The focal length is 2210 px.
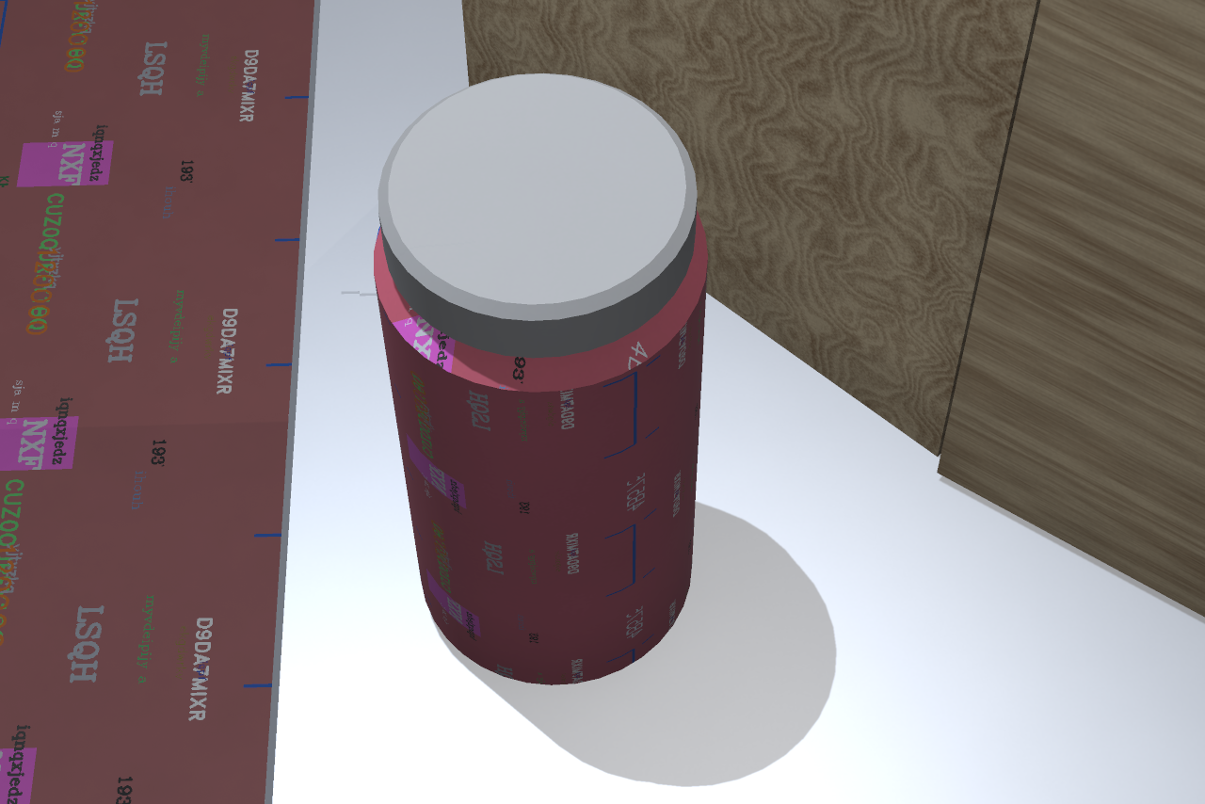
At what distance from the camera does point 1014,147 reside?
422mm

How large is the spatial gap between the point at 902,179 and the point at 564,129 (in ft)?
0.312

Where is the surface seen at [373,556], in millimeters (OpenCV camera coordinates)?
(-53, 36, 512)

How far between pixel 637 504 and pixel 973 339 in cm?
8.9

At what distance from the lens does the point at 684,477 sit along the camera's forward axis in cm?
44.8

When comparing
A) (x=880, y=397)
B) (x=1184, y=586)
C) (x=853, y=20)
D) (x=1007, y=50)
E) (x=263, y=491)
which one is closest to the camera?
(x=1007, y=50)

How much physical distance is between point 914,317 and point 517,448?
12.5 cm

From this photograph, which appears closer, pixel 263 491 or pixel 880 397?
pixel 880 397

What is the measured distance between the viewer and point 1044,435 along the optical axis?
1.587 ft

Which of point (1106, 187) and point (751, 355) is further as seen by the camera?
point (751, 355)

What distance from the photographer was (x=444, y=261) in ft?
1.256

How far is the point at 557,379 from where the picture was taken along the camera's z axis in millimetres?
391

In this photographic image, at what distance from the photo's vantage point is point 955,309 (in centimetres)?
48.1

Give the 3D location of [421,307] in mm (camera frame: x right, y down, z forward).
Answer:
(-32, -17, 389)

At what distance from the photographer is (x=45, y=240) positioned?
1.654 meters

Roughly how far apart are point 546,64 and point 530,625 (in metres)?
0.149

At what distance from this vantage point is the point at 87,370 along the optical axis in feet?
5.207
